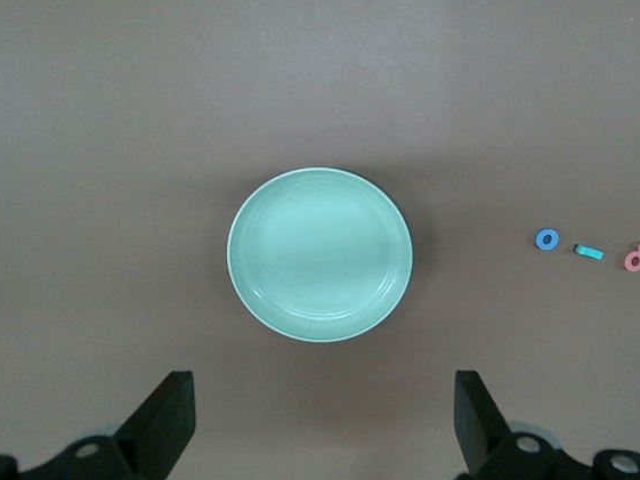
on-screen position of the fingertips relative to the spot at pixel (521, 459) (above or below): above
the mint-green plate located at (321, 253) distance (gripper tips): 333mm
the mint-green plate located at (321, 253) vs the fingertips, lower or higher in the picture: higher
